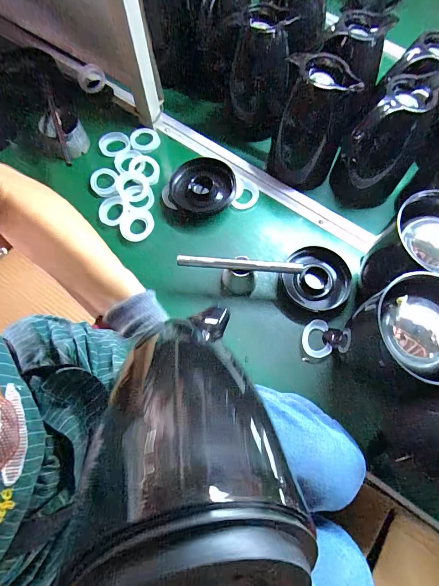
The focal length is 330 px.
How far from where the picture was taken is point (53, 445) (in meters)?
0.36

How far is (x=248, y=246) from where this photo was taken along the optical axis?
0.60 metres

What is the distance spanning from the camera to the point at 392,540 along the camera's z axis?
0.41 metres

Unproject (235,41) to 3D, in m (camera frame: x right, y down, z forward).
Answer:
(0.029, -0.438, 0.571)

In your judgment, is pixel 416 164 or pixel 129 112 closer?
pixel 416 164

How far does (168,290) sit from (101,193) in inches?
9.69

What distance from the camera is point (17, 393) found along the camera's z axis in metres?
0.31

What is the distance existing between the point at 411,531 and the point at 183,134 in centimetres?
78.0

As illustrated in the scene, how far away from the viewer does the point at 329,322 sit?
53.7cm

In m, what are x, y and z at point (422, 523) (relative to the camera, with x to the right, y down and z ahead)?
(0.281, 0.318, 0.428)

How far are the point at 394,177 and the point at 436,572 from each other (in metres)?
0.61

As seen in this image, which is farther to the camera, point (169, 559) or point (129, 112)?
point (129, 112)

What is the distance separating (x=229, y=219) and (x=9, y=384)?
0.43 metres

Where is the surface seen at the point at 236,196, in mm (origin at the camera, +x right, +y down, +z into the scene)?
(35, -188, 634)

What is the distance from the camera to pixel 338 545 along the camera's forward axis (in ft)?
1.11

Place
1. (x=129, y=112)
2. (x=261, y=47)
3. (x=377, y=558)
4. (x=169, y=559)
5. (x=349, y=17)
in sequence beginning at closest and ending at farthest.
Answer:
(x=169, y=559) < (x=377, y=558) < (x=349, y=17) < (x=261, y=47) < (x=129, y=112)

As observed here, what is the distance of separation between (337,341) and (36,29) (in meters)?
0.94

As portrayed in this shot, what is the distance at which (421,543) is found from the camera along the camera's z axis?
1.344 feet

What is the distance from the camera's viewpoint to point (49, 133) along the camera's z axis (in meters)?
0.65

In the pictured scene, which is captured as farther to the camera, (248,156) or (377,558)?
(248,156)

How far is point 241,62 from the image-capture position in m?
0.64

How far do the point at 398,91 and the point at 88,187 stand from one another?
565 millimetres

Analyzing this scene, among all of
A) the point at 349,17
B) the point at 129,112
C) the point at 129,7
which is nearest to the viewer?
the point at 129,7
